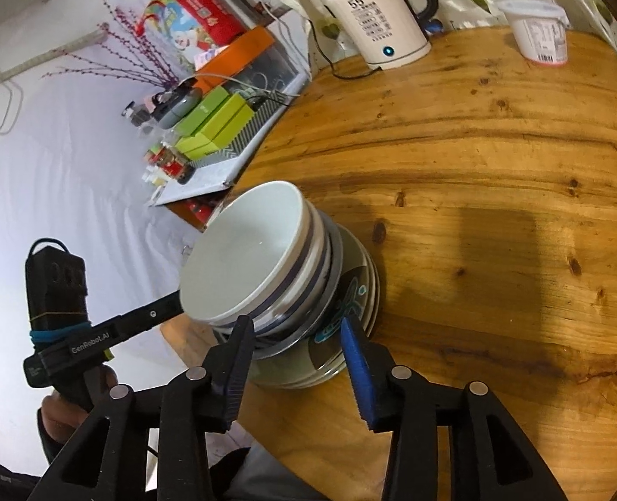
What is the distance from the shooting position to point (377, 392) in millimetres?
70

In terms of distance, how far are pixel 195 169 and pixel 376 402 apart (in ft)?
2.801

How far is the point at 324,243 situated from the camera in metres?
0.160

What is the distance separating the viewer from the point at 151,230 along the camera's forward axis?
1.052m

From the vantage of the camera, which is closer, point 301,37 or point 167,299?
point 167,299

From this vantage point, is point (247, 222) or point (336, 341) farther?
point (247, 222)

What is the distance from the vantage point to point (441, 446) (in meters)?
0.116

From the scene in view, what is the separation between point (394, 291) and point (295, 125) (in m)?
0.400

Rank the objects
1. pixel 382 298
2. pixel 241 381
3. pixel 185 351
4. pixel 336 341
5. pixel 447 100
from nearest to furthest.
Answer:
pixel 241 381 → pixel 336 341 → pixel 382 298 → pixel 447 100 → pixel 185 351

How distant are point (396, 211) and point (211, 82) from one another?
0.703m

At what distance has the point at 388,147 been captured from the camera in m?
0.287

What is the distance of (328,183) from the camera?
0.317 m

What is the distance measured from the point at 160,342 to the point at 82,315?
105.2cm

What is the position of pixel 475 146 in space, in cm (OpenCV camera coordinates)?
(16.8, -10.4, 21.3)

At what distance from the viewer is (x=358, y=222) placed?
0.842 feet

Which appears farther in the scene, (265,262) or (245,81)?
(245,81)

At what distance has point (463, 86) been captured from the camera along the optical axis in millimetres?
262

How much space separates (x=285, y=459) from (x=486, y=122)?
14.97 inches

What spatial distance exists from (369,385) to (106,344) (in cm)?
16.9

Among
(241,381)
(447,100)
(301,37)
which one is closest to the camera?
(241,381)

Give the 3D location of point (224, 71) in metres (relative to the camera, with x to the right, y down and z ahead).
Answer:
(-0.220, -0.483, 0.569)

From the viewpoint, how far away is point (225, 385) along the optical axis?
0.073 meters

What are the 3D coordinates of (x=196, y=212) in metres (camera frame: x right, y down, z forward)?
(-0.489, -0.168, 1.083)
